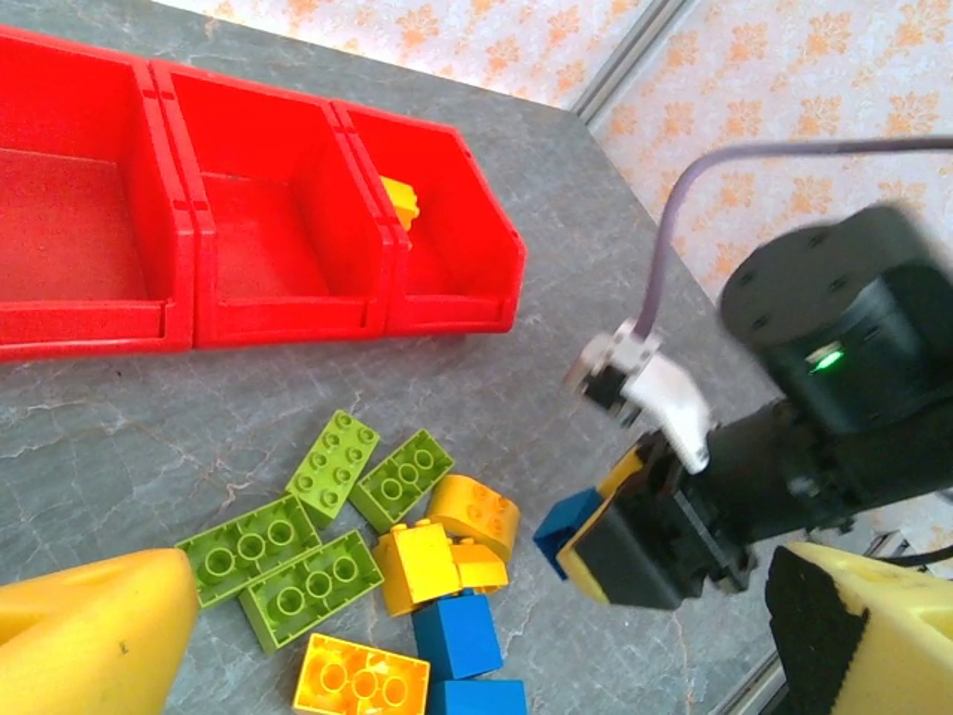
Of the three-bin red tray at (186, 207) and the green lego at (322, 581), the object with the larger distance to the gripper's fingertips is the three-bin red tray.
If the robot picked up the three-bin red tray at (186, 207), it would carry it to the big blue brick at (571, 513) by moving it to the right in the frame.
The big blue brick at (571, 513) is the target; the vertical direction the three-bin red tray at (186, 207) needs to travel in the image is down.
